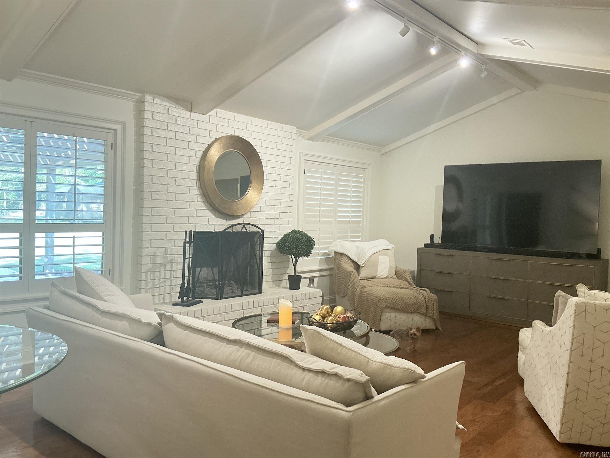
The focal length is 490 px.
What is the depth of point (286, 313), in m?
3.395
